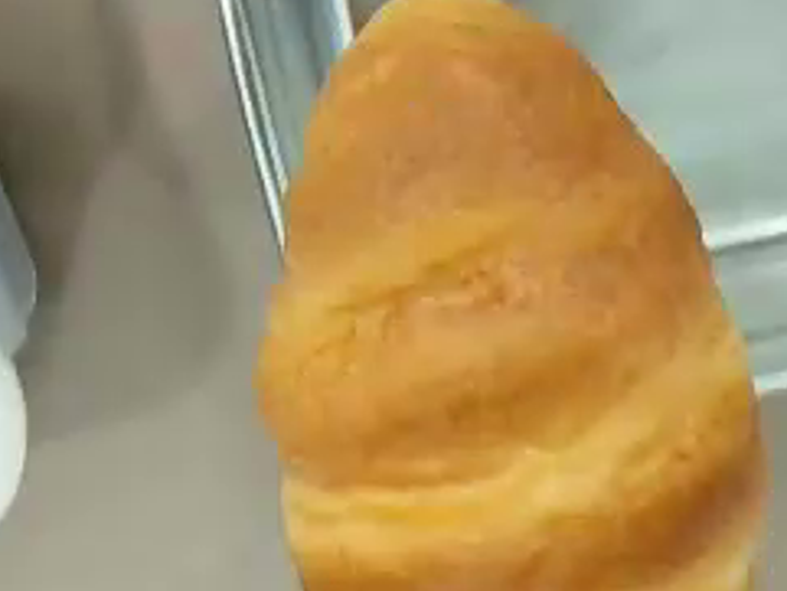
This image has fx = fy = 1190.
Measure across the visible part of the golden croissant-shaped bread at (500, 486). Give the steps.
Real size ~ 4.4 cm
Edge pixels: (289, 527), (754, 439)
Size in pixels = sqrt((754 - 289)**2 + (527 - 439)**2) = 473 px
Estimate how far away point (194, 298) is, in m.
0.271
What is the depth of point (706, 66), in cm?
25.6
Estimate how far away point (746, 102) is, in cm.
26.0
